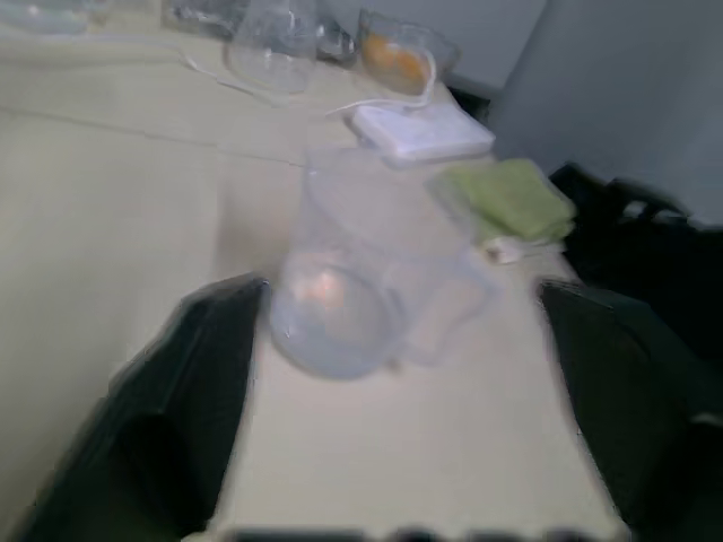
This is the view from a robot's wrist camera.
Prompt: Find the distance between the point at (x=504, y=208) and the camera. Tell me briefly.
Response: It's 0.439 meters away.

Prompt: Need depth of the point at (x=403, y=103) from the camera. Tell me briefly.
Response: Its depth is about 0.529 meters.

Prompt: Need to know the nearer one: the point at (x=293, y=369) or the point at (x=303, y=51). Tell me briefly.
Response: The point at (x=293, y=369), I think.

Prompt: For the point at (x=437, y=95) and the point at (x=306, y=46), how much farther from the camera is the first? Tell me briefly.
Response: The point at (x=437, y=95) is 0.118 meters farther back.

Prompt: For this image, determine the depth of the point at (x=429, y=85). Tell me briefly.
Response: I'd say 0.644 meters.

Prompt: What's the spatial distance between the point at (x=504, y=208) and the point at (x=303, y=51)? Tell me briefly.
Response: Close to 0.315 meters.

